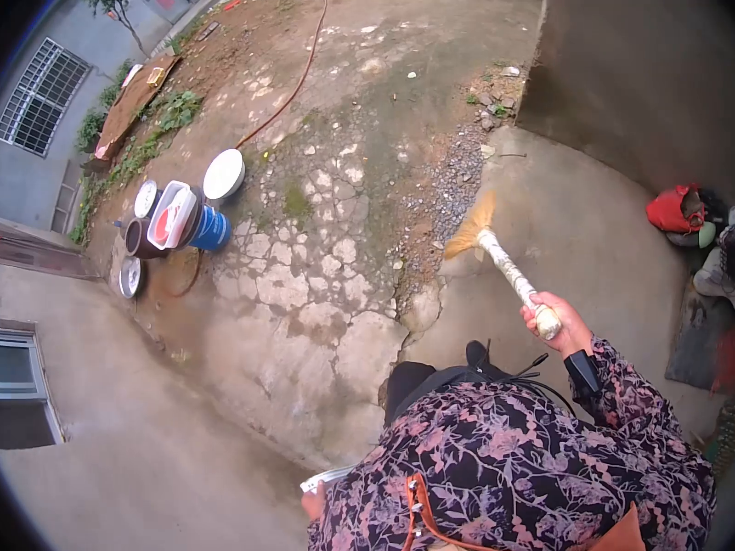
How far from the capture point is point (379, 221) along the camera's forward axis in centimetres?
149.6

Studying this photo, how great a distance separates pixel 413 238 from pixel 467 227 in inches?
19.27

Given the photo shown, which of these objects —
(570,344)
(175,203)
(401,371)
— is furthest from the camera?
(175,203)

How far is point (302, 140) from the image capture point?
171.2cm

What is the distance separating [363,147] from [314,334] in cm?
111.3

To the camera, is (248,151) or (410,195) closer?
(410,195)

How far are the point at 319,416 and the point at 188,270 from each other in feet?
4.577

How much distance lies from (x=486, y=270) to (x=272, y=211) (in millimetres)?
1301

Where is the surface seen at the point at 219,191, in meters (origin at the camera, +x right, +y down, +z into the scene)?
(-1.012, -0.565, 1.667)

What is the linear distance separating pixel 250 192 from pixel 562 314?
1.890 metres

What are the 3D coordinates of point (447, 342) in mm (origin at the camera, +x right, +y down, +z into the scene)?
(383, 323, 1297)

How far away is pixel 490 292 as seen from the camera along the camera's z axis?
50.30 inches

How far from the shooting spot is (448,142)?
1.465 meters

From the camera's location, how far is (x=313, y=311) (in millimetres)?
1529

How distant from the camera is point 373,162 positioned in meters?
1.530

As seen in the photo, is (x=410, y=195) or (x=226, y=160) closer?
(x=410, y=195)

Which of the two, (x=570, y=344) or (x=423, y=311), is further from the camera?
(x=423, y=311)

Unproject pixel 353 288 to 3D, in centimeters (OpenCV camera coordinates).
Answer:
(-7.1, 6.8, 147.8)

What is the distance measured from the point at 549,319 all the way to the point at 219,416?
5.967ft

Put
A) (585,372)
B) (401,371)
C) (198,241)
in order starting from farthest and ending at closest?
(198,241)
(401,371)
(585,372)

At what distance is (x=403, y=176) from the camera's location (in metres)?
1.481

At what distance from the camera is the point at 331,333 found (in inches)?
57.89

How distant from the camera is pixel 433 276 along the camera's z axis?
139.5cm
